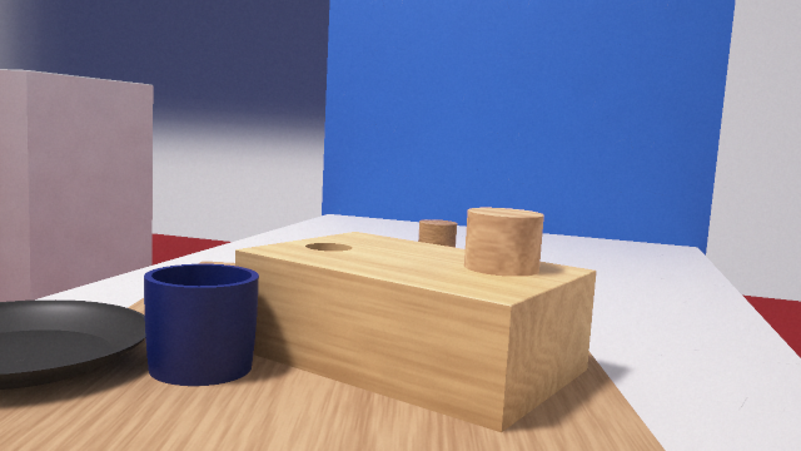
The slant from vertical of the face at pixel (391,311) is 0°.
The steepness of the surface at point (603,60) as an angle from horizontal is 90°.
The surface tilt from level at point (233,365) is 85°.
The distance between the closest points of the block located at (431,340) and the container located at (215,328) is 6 mm.
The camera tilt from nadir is 82°.
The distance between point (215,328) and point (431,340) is 115 mm.
